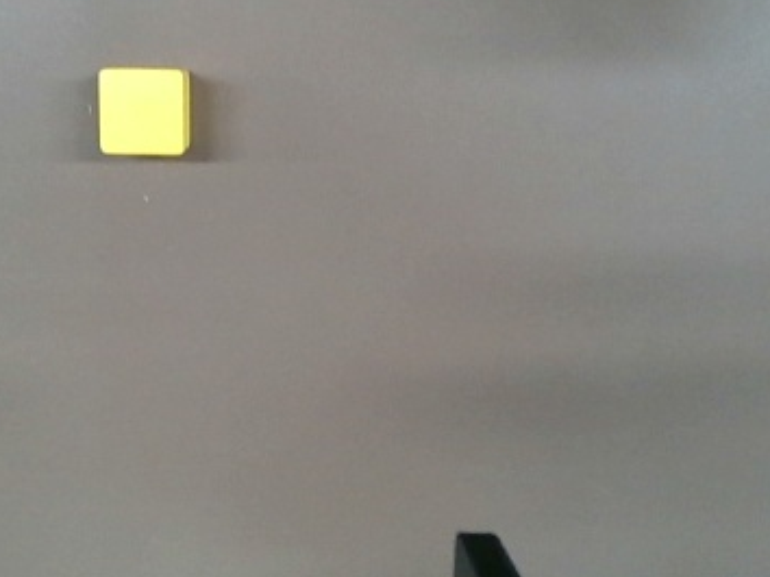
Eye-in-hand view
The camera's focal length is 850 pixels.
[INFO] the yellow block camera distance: 0.496 metres
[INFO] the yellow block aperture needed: 0.051 metres
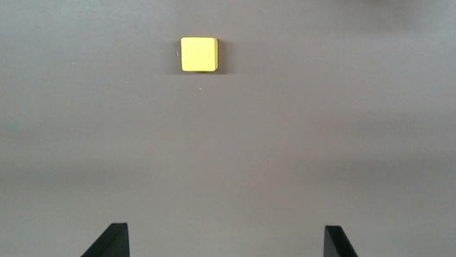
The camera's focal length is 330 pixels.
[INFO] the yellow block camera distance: 0.498 metres
